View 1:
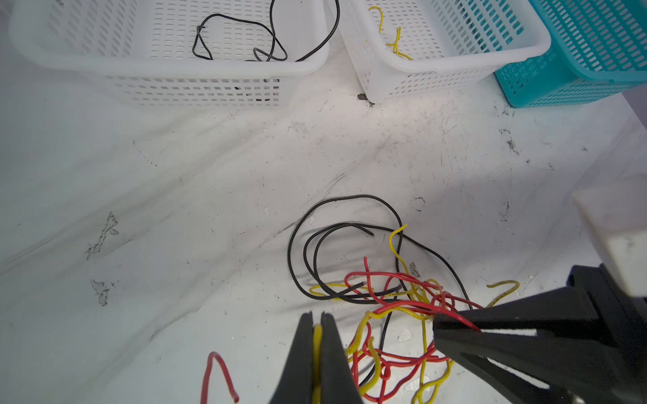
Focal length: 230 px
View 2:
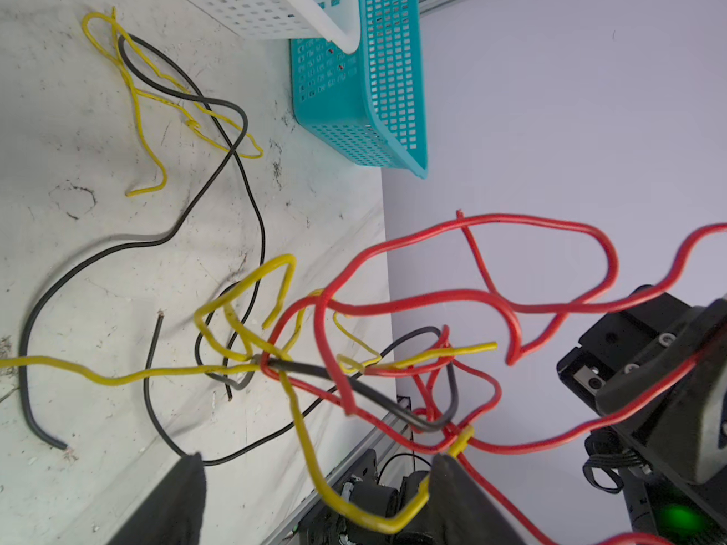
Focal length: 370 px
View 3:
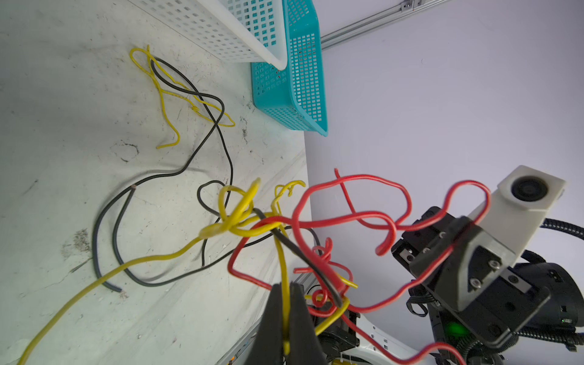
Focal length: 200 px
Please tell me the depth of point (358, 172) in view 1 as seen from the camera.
31.4 centimetres, roughly.
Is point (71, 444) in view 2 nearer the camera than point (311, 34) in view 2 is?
Yes.
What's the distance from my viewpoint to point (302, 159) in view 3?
Looks like 68.0 centimetres.
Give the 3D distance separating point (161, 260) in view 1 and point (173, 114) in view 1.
17.4 centimetres
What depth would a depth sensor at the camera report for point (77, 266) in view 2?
About 19.2 centimetres.
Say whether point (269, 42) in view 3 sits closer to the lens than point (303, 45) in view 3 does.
Yes.
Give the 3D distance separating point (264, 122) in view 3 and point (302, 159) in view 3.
Somewhere around 23.9 centimetres.
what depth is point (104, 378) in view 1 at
Its depth is about 20.7 centimetres.
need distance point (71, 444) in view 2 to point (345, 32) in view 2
Best guess: 35.2 centimetres.
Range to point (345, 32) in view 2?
33.3 centimetres.
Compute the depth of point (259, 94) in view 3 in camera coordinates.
Point (259, 94) in view 3 sits about 42.2 centimetres away.
